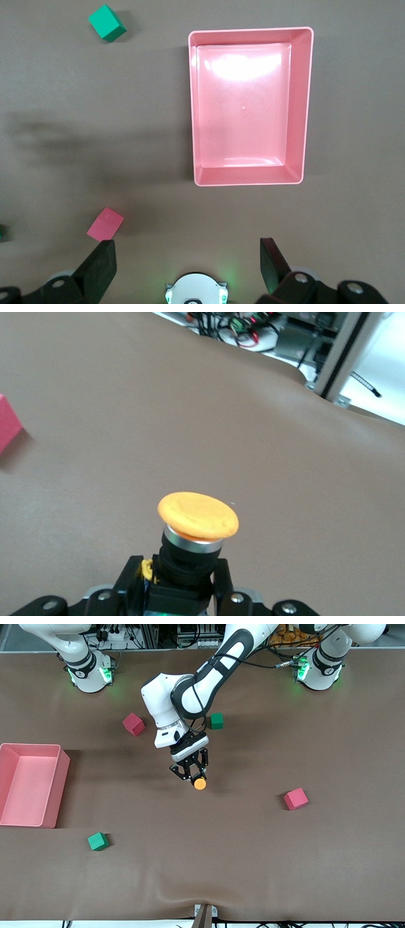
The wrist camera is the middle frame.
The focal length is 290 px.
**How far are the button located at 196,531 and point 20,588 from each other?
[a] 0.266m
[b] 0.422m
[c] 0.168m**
a

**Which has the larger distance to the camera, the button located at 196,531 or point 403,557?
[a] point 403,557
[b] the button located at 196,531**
a

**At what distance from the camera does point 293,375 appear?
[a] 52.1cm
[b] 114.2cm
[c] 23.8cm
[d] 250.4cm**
a

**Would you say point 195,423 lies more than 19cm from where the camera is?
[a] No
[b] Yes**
b

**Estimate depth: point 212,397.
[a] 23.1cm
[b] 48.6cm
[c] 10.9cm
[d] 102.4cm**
b

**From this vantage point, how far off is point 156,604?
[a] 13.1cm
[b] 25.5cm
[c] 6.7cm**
a

